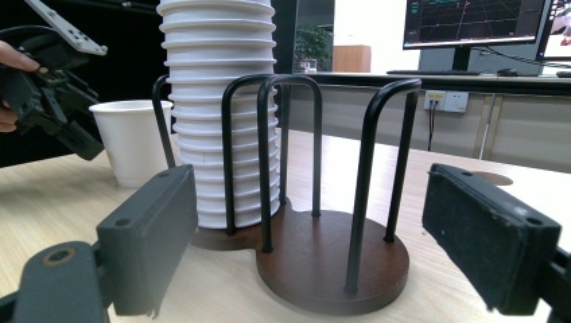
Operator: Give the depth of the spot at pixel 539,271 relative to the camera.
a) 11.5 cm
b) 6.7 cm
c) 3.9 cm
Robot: b
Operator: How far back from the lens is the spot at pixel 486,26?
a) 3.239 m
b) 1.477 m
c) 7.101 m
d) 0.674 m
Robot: b
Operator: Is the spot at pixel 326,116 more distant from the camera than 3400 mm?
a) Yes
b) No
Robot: b
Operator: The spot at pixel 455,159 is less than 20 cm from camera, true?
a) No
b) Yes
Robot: a
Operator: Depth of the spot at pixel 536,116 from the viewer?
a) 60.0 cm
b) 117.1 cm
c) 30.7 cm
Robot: b
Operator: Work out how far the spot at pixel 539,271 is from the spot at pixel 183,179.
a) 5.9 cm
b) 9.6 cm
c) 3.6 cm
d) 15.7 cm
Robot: b
